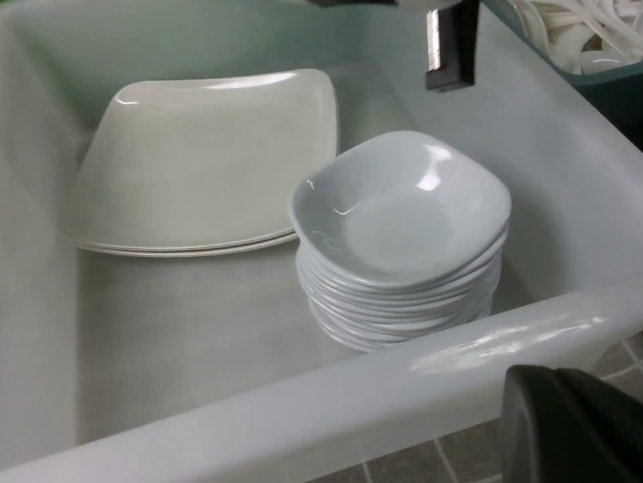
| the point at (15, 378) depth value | 369 millimetres. |
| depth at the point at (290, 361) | 440 millimetres. |
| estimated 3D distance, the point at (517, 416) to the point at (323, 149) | 475 millimetres. |
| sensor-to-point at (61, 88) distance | 632 millimetres. |
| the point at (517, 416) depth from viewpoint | 100 millimetres. |
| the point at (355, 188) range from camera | 424 millimetres. |
